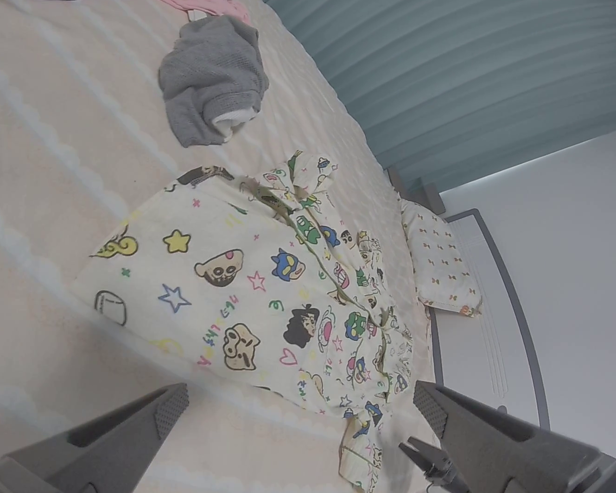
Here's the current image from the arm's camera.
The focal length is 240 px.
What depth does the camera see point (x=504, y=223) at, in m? 1.219 meters.
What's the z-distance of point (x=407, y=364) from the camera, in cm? 54.2 centimeters.
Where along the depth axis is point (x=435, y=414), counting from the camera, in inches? 2.8 inches.
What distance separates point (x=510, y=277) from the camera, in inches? 39.2 inches.
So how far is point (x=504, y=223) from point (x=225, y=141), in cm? 159.5 centimeters.
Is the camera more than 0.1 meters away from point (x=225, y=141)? Yes.
